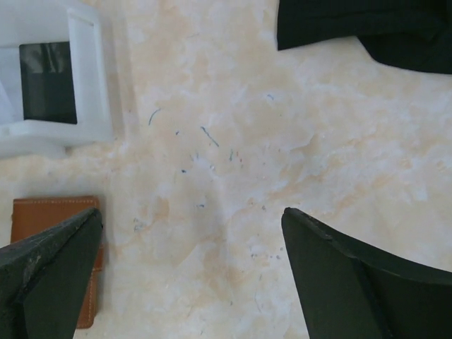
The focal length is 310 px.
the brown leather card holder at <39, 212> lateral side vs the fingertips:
left
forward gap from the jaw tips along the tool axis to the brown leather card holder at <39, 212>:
0.06 meters
